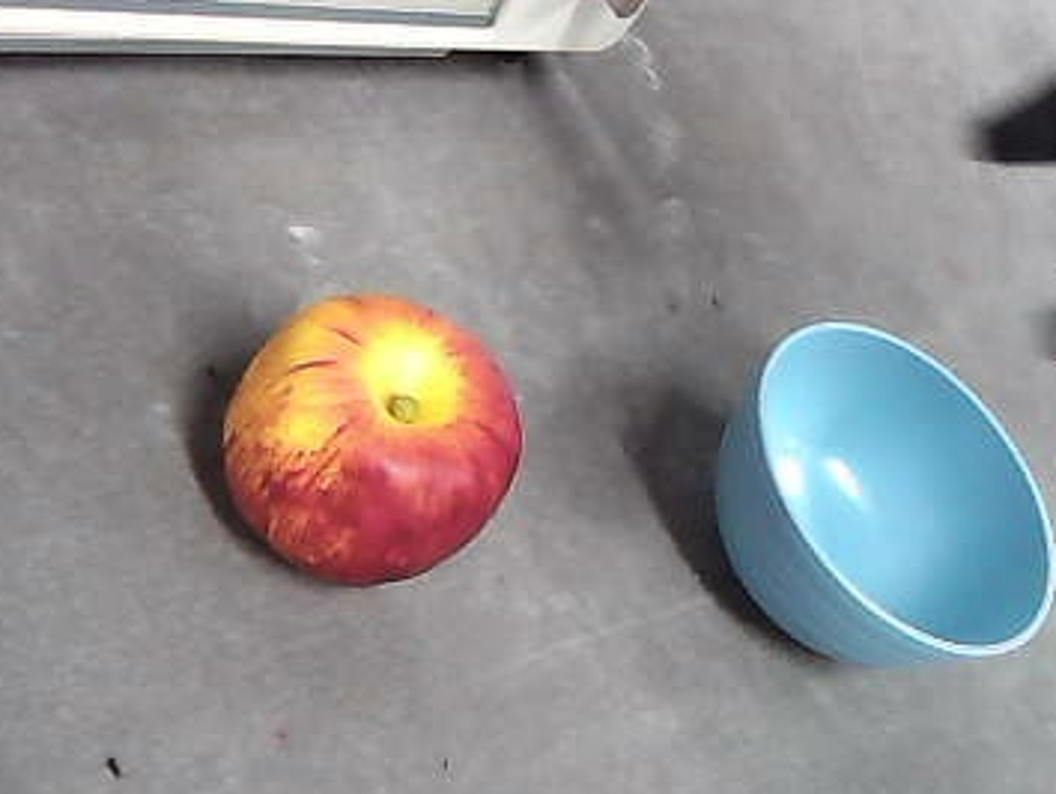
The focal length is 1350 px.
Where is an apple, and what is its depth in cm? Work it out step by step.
Position in the image: (371, 431)
Endpoints: (296, 565), (443, 319)
Span in pixels = √((443 - 296)² + (565 - 319)²) = 287 px
Real span ≈ 7.4 cm
Distance from the camera = focal length × real span / span in pixels = 1350 × 7.4 / 287 = 34.8 cm
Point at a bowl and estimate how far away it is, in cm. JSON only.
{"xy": [881, 505], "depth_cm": 48.8}
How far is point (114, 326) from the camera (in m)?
0.381
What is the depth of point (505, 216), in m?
0.487
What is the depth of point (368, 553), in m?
0.336
